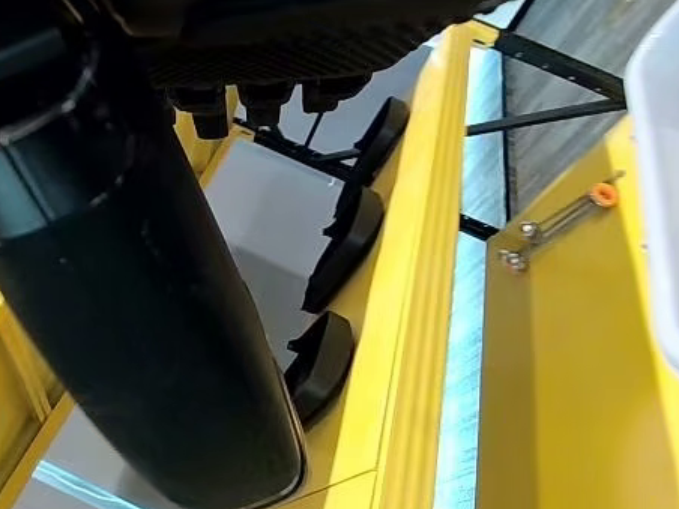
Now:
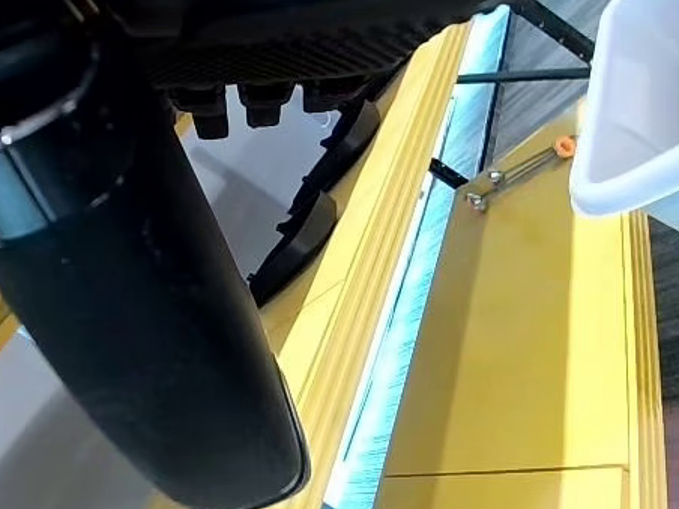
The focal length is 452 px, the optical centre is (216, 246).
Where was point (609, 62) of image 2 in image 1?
[659, 124]
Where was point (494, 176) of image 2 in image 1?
[528, 229]
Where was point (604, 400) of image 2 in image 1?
out of view
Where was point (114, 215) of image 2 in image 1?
on the gripper
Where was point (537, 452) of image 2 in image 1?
out of view
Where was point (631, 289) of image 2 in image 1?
out of view
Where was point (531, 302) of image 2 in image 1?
[612, 399]
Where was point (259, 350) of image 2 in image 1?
on the gripper
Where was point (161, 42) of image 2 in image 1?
on the gripper
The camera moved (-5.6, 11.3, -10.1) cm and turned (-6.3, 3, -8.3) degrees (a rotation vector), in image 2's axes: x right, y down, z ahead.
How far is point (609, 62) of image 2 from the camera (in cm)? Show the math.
Match in image 1: (659, 124)
Lens distortion: small
With the camera's turn undone = (659, 124) rotated by (6.3, -3, 8.3) degrees = (642, 140)
Parallax in y = 140 - 62 = 78 px
Pixels from centre = 140 - 246 = -106 px
Depth = (focal length · move down - pixels from centre · move ahead) / parallax = (452 · 11.3 - (-106) · (-10.1)) / 78 = (5107.6 - 1070.6) / 78 = 4037 / 78 = 51.8 cm
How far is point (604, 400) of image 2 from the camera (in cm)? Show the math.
Match in image 1: out of view, so can't triangulate
Estimated depth ≈ 54.2 cm
